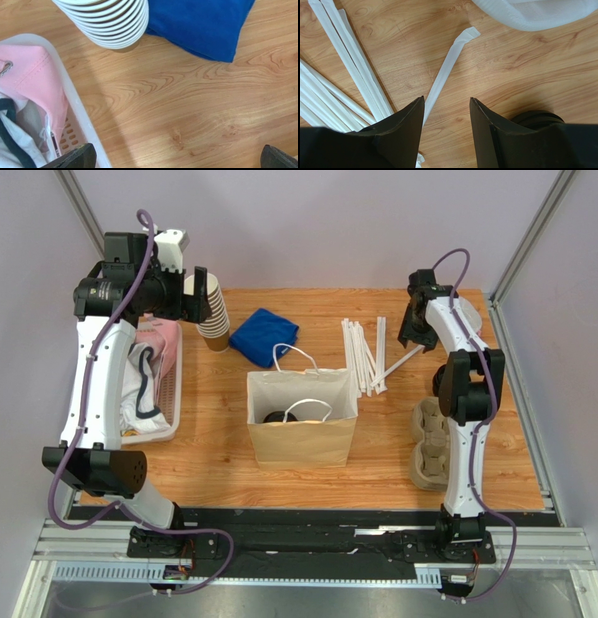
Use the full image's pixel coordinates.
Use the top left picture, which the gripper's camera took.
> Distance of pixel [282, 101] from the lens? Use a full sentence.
The z-distance from the camera to pixel [282, 101] is 0.471 m.
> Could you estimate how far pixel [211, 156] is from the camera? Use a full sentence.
As far as I can tell, pixel [211, 156] is 0.465 m from the camera.
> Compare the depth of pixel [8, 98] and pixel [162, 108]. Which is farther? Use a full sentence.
Of the pair pixel [8, 98] and pixel [162, 108], the one farther out is pixel [162, 108].
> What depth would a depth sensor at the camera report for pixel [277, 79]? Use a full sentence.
The depth at pixel [277, 79] is 0.475 m.
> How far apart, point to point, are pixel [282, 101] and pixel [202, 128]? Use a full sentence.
The real-world distance between pixel [282, 101] and pixel [202, 128] is approximately 0.142 m.
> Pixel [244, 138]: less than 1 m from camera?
Yes
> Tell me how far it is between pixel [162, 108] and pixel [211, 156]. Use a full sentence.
As the crow flies, pixel [162, 108] to pixel [211, 156] is 0.113 m.
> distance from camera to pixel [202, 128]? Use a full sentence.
The estimated depth of pixel [202, 128] from the camera is 0.470 m.
